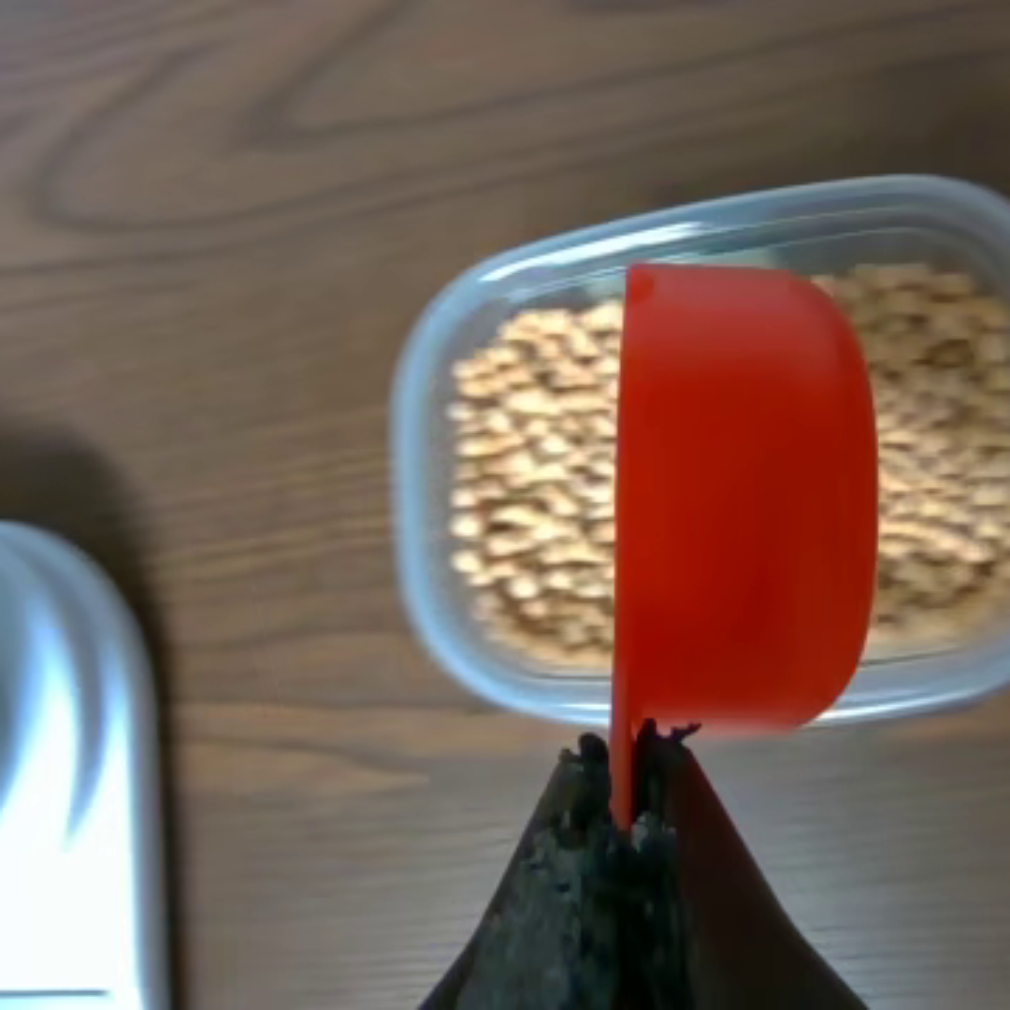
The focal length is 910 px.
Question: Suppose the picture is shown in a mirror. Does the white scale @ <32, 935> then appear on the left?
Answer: No.

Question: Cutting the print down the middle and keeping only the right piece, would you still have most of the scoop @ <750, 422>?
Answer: Yes.

